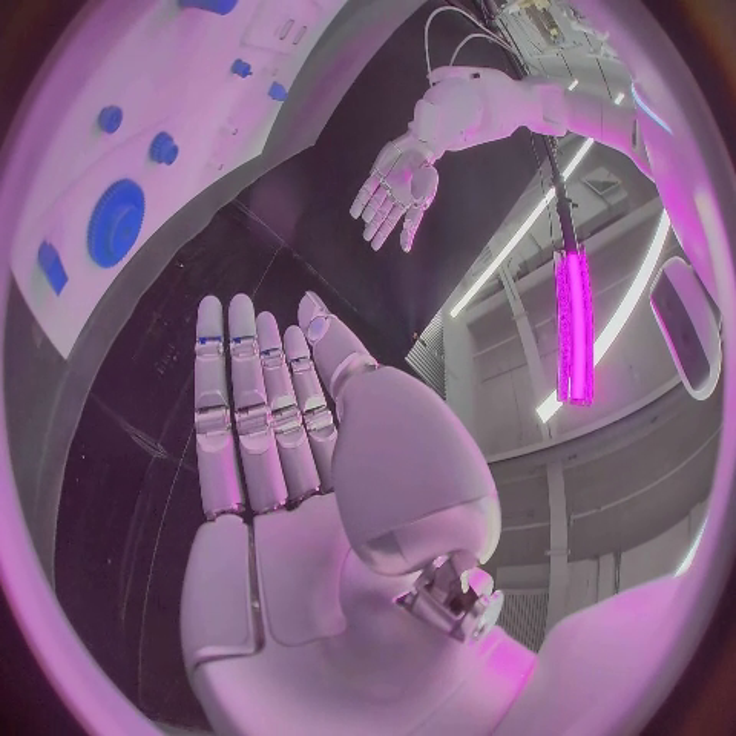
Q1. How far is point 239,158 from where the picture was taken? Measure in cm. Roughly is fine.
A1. 23cm.

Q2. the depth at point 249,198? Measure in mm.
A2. 678mm.

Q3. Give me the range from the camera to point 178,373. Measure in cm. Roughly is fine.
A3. 53cm.

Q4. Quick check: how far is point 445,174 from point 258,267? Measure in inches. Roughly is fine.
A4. 40in.

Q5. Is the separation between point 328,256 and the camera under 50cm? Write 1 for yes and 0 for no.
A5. 0

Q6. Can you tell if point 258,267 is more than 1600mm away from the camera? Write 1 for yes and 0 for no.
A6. 0

